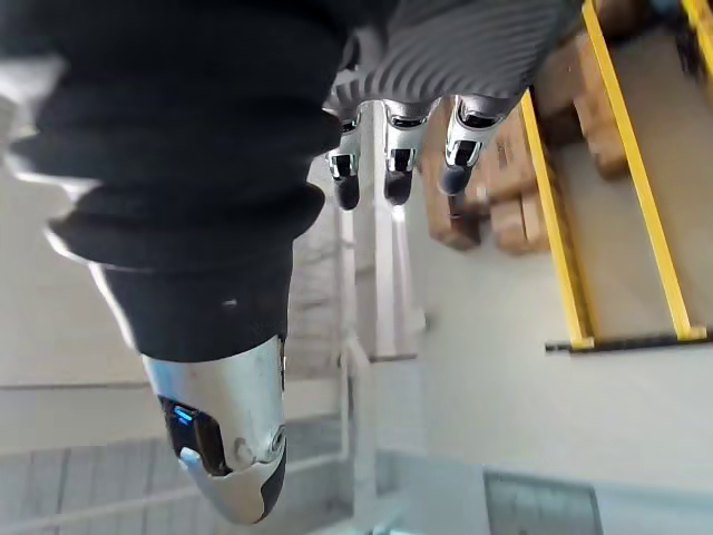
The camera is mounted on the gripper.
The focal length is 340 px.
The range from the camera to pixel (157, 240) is 5.2 cm.
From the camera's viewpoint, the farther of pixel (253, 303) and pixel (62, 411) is pixel (62, 411).
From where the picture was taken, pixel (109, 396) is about 131.7 cm away.
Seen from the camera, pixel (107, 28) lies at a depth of 3.6 cm.
